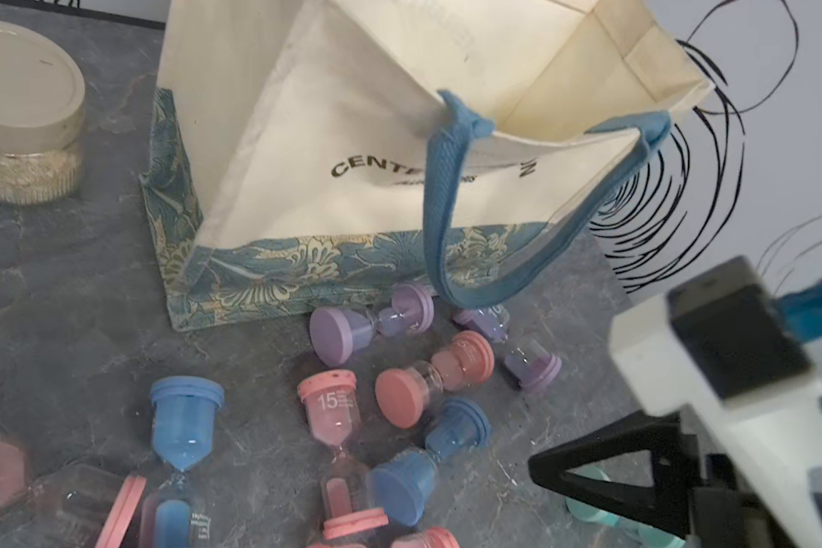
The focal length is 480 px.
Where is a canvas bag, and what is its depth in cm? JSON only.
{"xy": [299, 211], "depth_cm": 27.4}
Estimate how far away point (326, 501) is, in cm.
31.5
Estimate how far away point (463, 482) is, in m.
0.390
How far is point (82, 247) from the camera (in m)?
0.329
